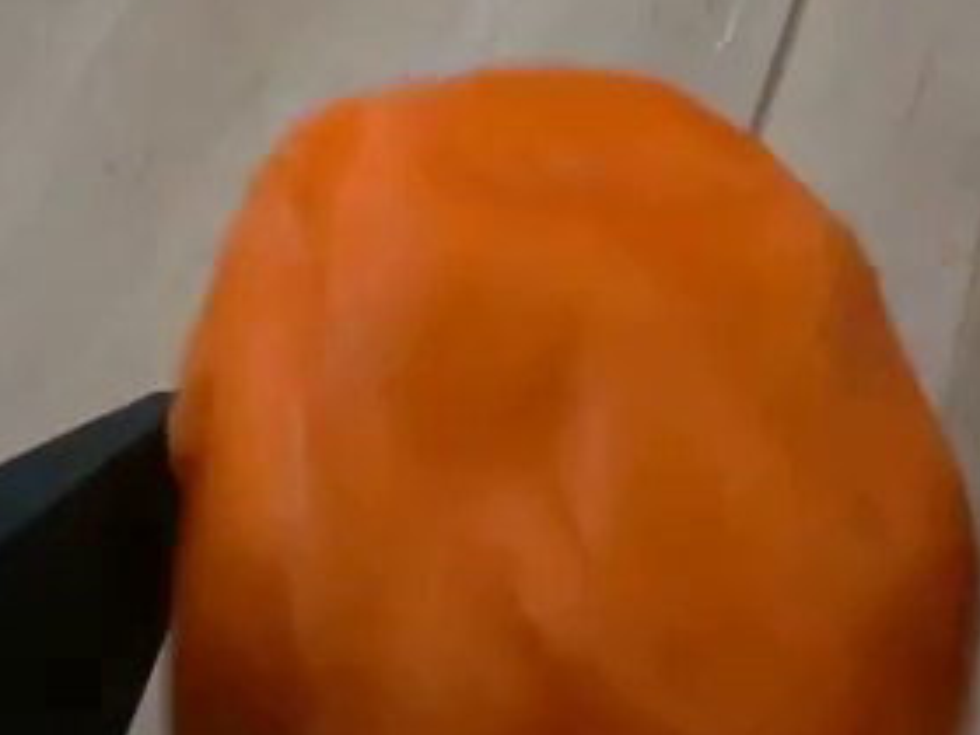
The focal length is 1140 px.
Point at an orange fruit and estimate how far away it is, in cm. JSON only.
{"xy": [575, 572], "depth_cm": 7.4}
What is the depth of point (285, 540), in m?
0.08
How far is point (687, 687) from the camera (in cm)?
7.2
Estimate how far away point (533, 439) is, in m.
0.08
